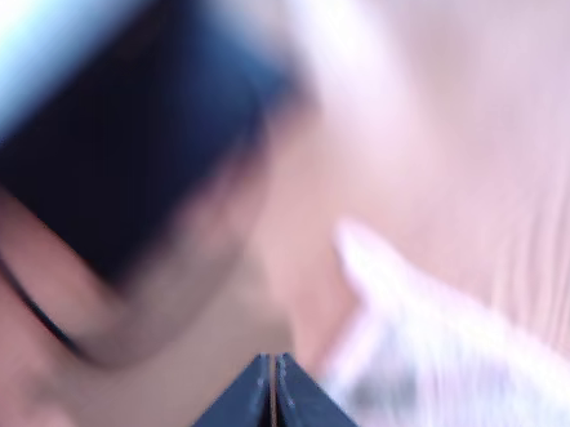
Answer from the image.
Compute the norm of the vector from the surface at [391, 227] to the surface at [254, 392].
9.3 inches
How far does the camera sit from the surface at [130, 382]?
I'd say 11.9 inches.
quick check: the surface at [216, 48] or the surface at [254, 392] closer to cam?
The surface at [254, 392] is nearer the lens.
How far away from the viewer does the surface at [254, 49] sit?
The surface at [254, 49] sits about 14.9 inches away.
30 inches — is the surface at [442, 57] closer than that to the camera? Reply YES or NO.
YES
How far apart, point to point, are the surface at [254, 49] and the surface at [356, 98]?
I'd say 2.9 inches.
From the camera's point of view, is the surface at [391, 227] more than 30 inches away? Reply YES or NO.
NO
Is the surface at [356, 98] less than 25 inches away from where the picture was taken? Reply YES or NO.
YES
